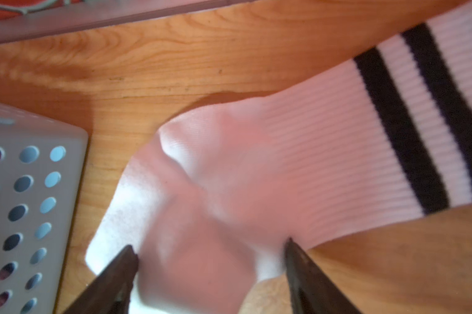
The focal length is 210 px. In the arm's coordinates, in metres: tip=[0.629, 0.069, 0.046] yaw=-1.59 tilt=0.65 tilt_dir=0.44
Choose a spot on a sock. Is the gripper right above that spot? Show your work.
Sock: at (382, 143)
Going straight down, the gripper lands at: (212, 255)
Error right in the image: about 0.073 m
Error up in the image: about 0.048 m
Image right, in the arm's axes = (cos(yaw), sin(yaw)) = (cos(-1.59), sin(-1.59)) = (-0.019, -1.000)
Image up, in the arm's axes = (-sin(yaw), cos(yaw)) = (1.000, -0.019)
Move = error right * image right + error up * image up = 0.073 * (-0.019, -1.000) + 0.048 * (1.000, -0.019) = (0.047, -0.074) m
New position = tip + move = (0.629, 0.069) + (0.047, -0.074) = (0.676, -0.005) m
Length of the move = sqrt(0.047^2 + (-0.074)^2) = 0.088 m
Lined up (within 0.02 m)? 0.088 >= 0.02, so no
